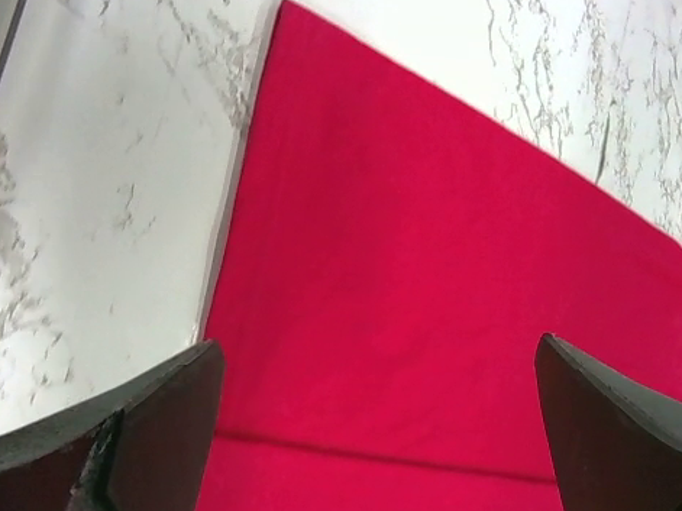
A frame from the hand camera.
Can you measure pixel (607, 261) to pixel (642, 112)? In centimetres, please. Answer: 11 cm.
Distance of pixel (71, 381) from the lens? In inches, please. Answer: 9 in.
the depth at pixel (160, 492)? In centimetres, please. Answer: 11 cm.
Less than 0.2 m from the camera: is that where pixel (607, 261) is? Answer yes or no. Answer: No.
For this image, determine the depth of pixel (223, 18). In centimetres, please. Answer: 25 cm.
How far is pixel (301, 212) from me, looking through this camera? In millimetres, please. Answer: 270 mm.
